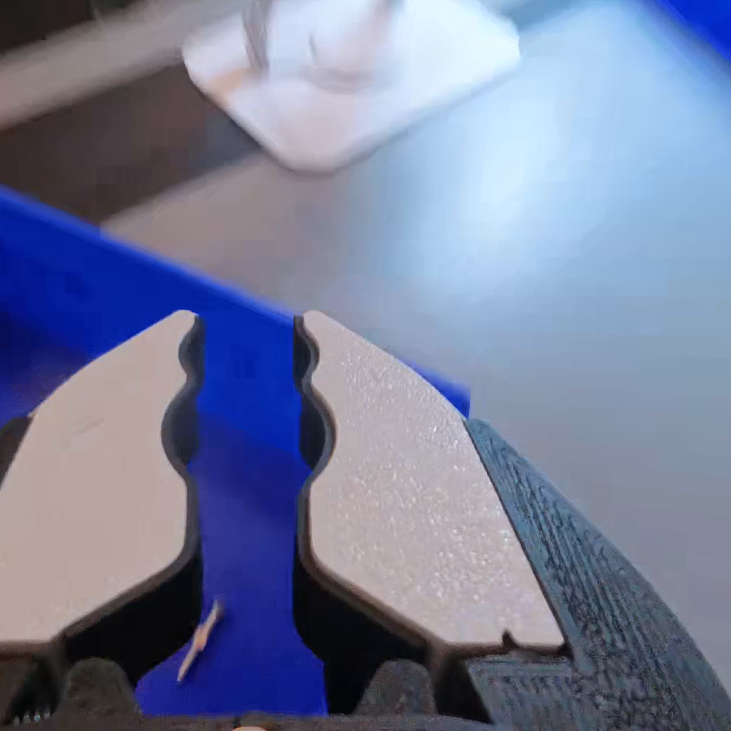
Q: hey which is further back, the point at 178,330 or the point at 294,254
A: the point at 294,254
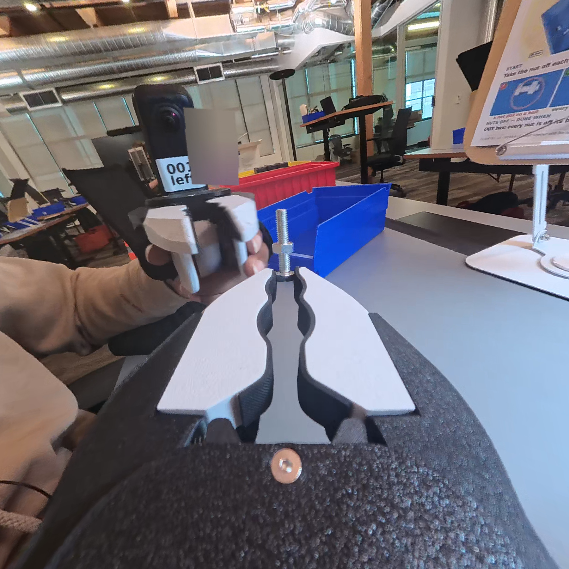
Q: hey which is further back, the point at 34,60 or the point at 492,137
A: the point at 34,60
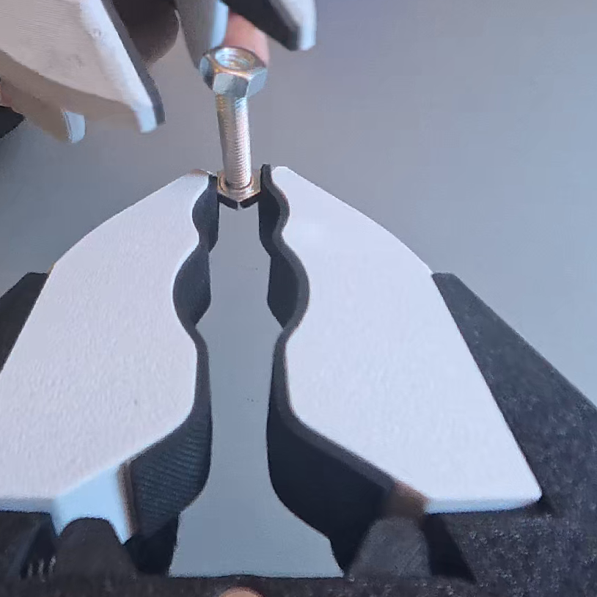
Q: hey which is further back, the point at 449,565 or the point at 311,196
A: the point at 311,196
